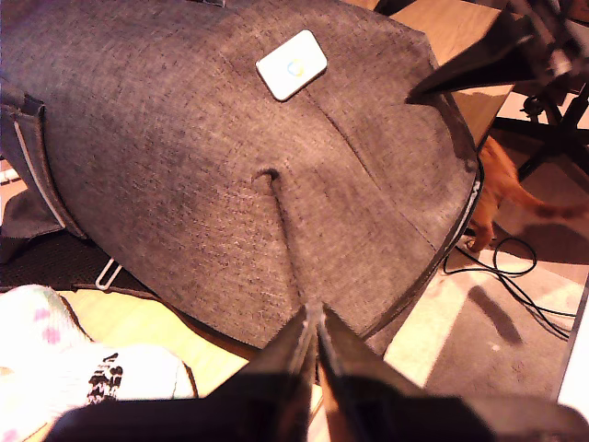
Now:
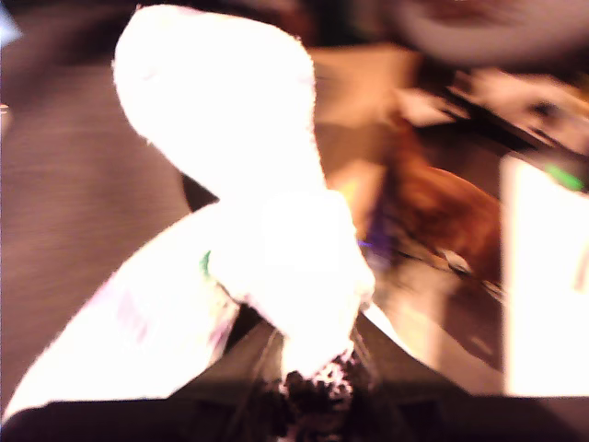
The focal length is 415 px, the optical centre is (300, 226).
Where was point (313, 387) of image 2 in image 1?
moved
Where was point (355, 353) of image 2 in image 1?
moved
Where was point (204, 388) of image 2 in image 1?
on the gripper
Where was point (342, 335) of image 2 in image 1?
moved
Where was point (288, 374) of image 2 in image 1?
moved
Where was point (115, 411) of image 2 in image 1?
on the gripper
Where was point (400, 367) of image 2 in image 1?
on the gripper
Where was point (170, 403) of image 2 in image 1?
on the gripper
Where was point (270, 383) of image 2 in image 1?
on the gripper
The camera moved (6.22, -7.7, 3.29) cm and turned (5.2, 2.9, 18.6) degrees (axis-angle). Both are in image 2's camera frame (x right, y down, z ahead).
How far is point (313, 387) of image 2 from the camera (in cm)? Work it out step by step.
Match in image 1: it moved, so can't triangulate
Depth ≈ 9.1 cm
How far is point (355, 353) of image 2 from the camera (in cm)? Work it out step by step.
Match in image 1: it moved, so can't triangulate
Depth ≈ 10.1 cm
